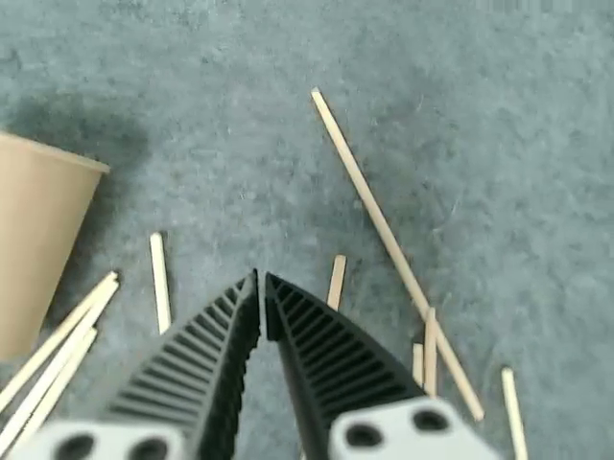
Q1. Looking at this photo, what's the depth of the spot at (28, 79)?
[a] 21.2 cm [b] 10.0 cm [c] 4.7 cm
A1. a

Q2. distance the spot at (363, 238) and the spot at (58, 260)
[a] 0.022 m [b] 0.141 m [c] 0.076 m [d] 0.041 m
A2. b

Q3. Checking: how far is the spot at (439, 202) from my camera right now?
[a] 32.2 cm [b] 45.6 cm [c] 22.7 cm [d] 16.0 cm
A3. c

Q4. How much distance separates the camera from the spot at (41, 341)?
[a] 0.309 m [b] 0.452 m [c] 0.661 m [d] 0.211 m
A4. d

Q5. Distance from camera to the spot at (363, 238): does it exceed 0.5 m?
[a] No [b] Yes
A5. a

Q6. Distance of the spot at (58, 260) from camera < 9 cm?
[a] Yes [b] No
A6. b

